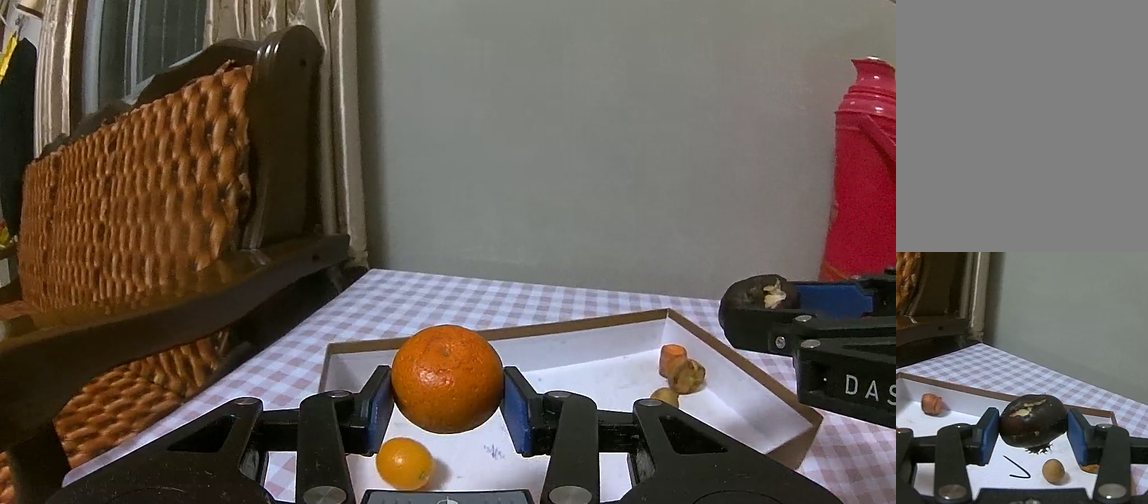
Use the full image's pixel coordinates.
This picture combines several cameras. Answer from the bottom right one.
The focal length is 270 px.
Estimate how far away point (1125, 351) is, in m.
0.534
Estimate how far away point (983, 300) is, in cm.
70.3
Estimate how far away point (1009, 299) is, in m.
0.697
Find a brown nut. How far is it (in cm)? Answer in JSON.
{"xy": [1053, 471], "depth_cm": 26.7}
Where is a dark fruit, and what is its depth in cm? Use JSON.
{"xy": [1032, 424], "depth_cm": 12.5}
